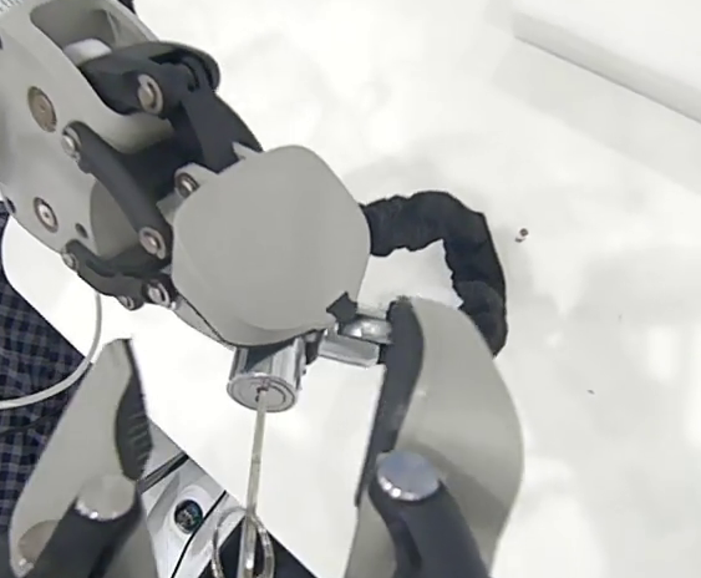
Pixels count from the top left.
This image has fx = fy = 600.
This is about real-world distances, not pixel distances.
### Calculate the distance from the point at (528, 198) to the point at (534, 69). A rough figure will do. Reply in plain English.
approx 8 cm

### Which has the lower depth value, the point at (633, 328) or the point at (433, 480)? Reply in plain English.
The point at (433, 480) is in front.

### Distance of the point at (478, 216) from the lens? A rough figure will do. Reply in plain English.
Estimated at 40 cm.

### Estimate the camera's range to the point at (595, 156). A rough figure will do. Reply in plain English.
Maybe 39 cm.

